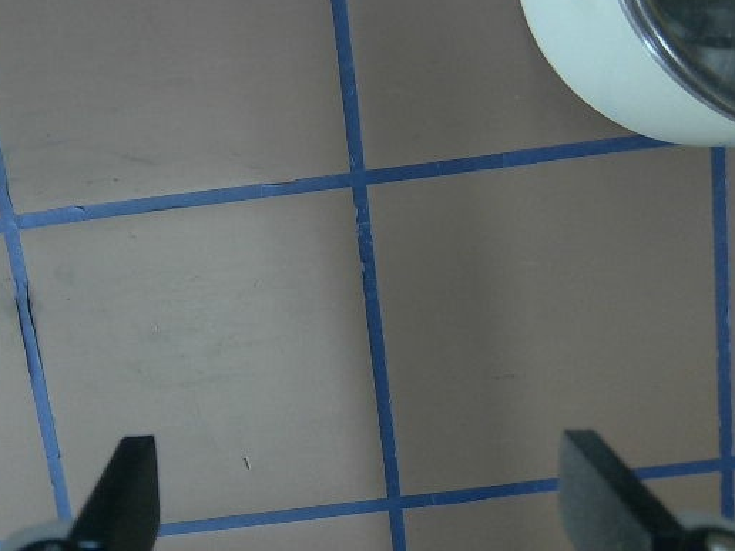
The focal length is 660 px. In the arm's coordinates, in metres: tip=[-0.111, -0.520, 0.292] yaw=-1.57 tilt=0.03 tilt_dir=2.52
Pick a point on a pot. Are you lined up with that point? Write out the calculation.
Pot: at (650, 42)
Where the gripper would land: (328, 239)
Error right in the picture ≈ 0.144 m
Error up in the picture ≈ 0.113 m
Picture right, in the arm's axes = (cos(yaw), sin(yaw)) = (cos(-1.57), sin(-1.57)) = (0.001, -1.000)
Picture up, in the arm's axes = (-sin(yaw), cos(yaw)) = (1.000, 0.001)
Move = error right × picture right + error up × picture up = 0.144 × (0.001, -1.000) + 0.113 × (1.000, 0.001) = (0.113, -0.144) m
New position = tip + move = (-0.111, -0.520) + (0.113, -0.144) = (0.002, -0.664) m
Distance to move = √(0.113² + (-0.144)²) = 0.183 m
Lined up (within 0.02 m)? 0.183 ≥ 0.02, so no
